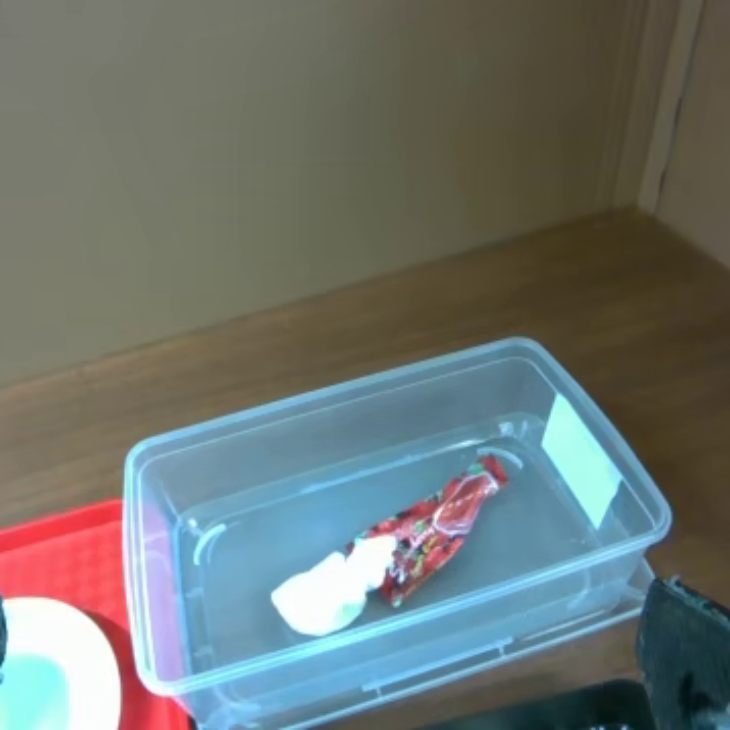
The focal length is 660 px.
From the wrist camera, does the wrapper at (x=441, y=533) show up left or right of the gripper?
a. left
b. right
b.
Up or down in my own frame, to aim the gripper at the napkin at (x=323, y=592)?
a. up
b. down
b.
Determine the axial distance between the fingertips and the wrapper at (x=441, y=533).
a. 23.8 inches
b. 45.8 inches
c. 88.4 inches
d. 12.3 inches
d.
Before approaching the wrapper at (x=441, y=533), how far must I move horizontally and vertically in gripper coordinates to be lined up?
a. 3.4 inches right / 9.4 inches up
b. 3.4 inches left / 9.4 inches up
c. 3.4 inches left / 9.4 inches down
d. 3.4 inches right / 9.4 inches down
d.
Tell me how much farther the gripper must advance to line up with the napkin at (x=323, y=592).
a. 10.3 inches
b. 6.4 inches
a.
